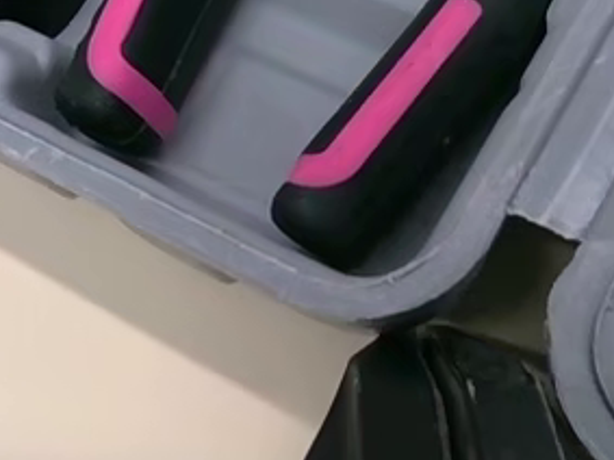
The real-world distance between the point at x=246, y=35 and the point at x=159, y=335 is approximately 41 mm.
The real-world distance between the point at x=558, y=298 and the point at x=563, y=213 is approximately 8 mm.
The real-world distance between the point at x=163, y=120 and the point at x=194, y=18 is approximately 14 mm.
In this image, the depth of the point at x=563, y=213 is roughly 78 mm.
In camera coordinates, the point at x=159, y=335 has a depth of 114 mm.
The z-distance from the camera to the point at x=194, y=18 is 110 mm.
